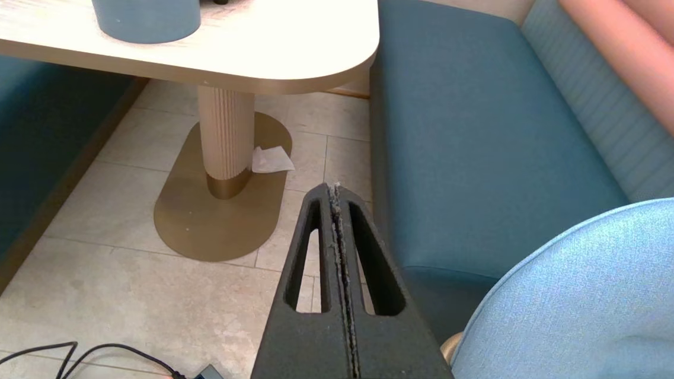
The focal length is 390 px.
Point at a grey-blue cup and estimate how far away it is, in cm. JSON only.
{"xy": [137, 21], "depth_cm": 41.0}
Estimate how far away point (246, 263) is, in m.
1.088
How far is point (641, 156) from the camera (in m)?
0.819
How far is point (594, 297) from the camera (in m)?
0.293
